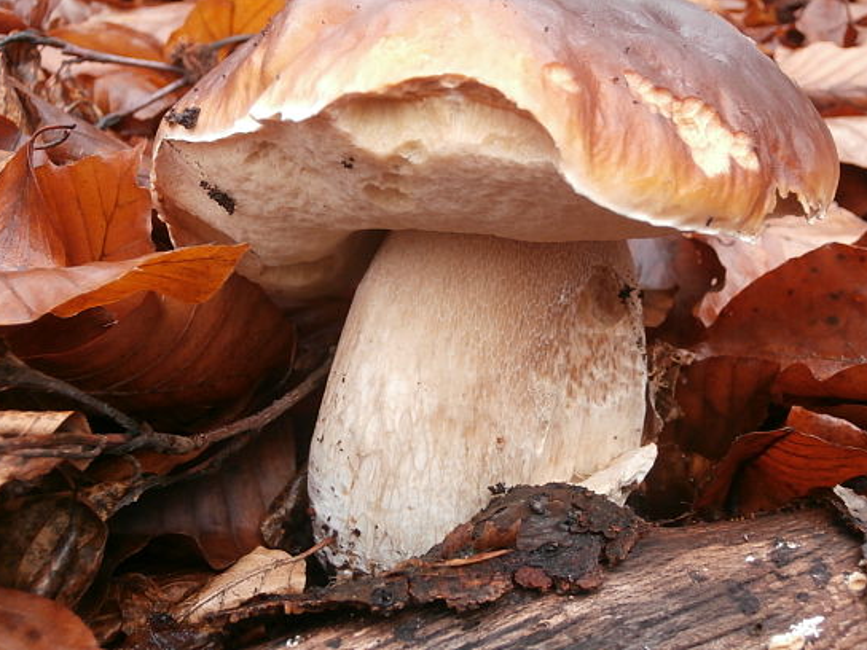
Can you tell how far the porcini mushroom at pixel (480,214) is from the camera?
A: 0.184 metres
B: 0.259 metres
A
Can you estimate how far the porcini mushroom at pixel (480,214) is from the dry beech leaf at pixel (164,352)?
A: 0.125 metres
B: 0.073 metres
B
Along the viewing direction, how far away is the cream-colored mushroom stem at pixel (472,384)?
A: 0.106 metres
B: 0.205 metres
B
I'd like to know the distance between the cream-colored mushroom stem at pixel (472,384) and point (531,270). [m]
0.026 metres.
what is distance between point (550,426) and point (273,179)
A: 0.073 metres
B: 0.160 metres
A
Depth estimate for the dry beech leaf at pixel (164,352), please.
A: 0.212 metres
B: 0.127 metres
A
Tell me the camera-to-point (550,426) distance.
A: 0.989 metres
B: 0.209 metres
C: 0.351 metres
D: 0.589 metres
B
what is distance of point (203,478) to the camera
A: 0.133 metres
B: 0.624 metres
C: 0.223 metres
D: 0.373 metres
C
